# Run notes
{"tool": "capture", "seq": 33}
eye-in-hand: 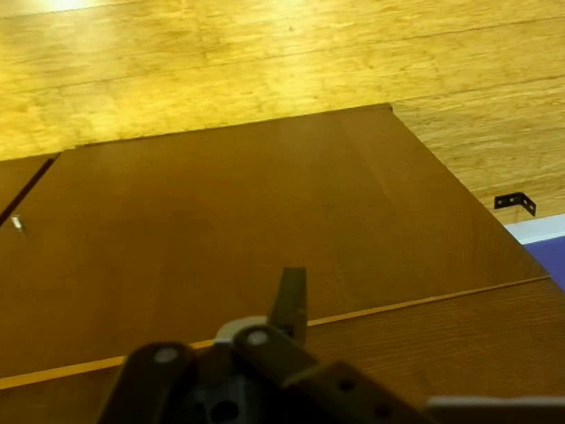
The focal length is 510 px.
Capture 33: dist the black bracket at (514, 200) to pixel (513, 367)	108.7cm
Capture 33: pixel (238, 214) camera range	78.2cm
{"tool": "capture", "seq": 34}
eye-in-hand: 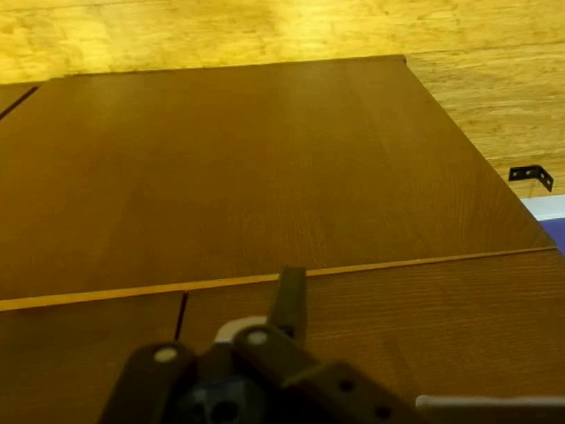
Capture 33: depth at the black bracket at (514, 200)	140.1cm
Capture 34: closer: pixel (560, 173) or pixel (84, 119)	pixel (84, 119)
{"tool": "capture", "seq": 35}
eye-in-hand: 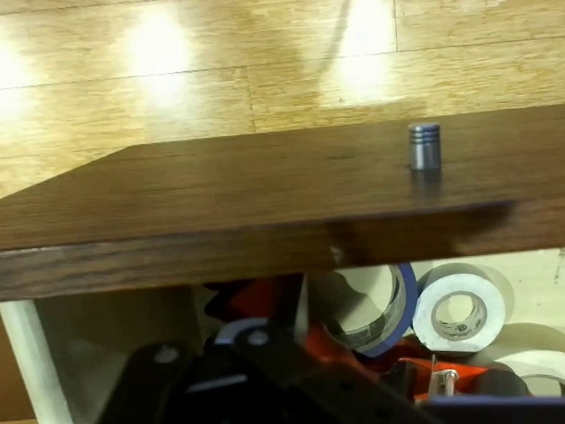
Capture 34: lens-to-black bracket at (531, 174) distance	132.1cm
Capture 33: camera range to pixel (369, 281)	57.8cm
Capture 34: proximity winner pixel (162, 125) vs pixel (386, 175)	pixel (386, 175)
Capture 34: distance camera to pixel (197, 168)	68.8cm
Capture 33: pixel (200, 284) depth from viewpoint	62.7cm
